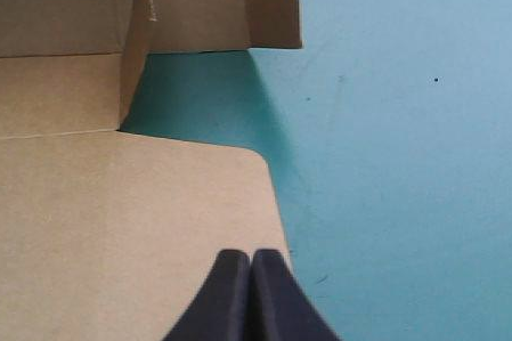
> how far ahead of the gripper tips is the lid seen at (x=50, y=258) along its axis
15.9 cm from the fingertips.
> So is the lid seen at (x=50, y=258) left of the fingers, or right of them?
Left!
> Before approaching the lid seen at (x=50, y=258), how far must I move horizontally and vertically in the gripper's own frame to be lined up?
Go 10.5 cm to the left and 9.3 cm down.
